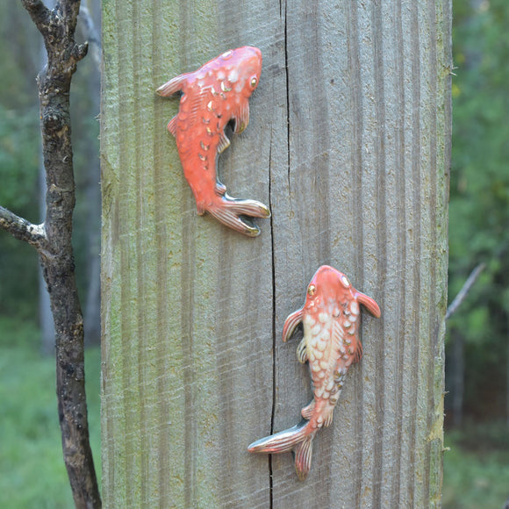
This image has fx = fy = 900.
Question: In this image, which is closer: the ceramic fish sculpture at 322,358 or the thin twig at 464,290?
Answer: the ceramic fish sculpture

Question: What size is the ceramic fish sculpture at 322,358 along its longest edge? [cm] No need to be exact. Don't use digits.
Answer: five centimetres

